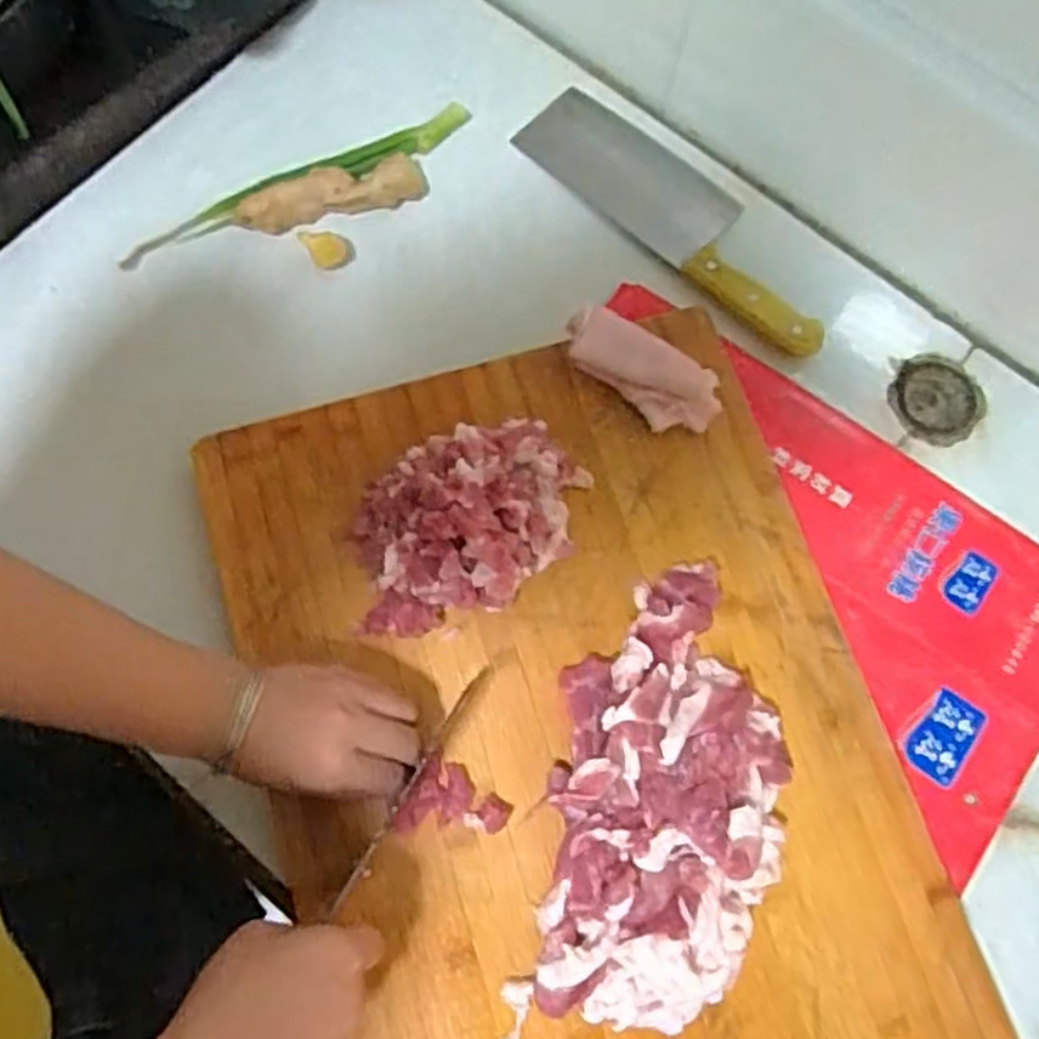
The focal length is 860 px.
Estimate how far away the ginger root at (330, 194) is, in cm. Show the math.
Edge pixels: (230, 217), (424, 173)
Real span ≈ 14.7 cm
Apparent span = √((424 - 230)² + (217 - 173)²) = 199 px
Distance from the camera = focal length · real span / apparent span = 860 · 14.7 / 199 = 63.5 cm
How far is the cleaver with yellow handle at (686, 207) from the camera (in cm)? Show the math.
Edge pixels: (537, 114), (823, 334)
Real span ≈ 27.2 cm
Apparent span = √((823 - 537)² + (334 - 114)²) = 361 px
Distance from the camera = focal length · real span / apparent span = 860 · 27.2 / 361 = 64.8 cm
